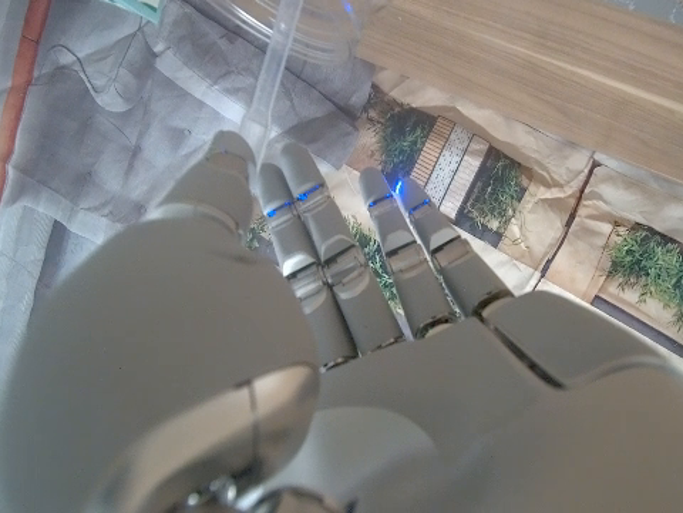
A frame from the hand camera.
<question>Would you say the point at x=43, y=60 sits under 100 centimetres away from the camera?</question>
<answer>yes</answer>
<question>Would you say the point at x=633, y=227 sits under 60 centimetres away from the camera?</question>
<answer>yes</answer>
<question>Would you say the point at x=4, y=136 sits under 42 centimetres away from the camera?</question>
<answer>no</answer>
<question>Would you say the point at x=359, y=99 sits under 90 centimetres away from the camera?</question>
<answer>yes</answer>
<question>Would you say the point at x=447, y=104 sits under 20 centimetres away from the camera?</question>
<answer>no</answer>
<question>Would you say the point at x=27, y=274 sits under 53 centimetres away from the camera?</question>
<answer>no</answer>
